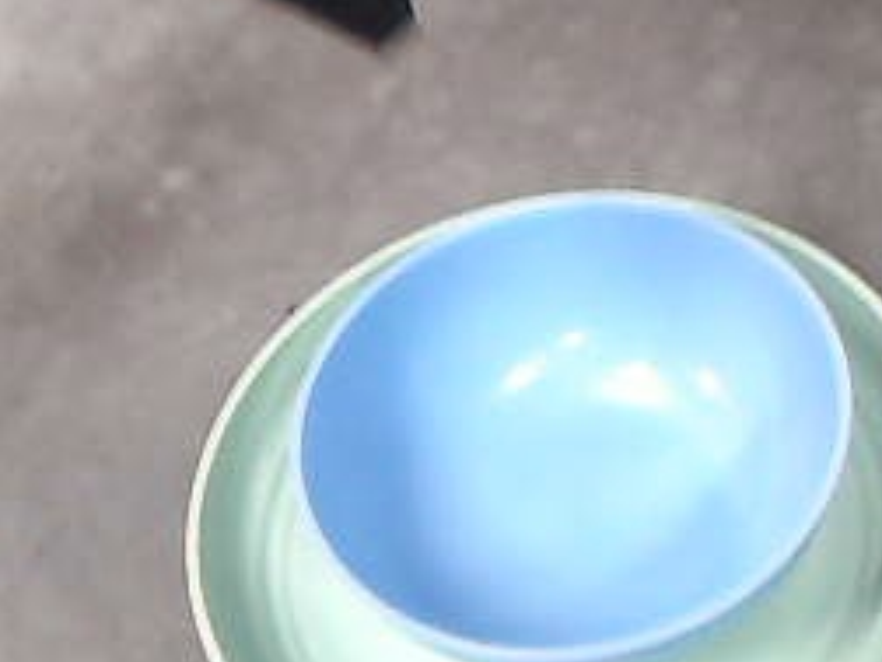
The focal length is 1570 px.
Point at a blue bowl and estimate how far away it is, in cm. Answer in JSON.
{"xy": [575, 429], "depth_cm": 44.4}
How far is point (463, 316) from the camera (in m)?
0.438
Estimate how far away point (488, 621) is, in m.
0.413
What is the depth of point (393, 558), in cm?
41.4
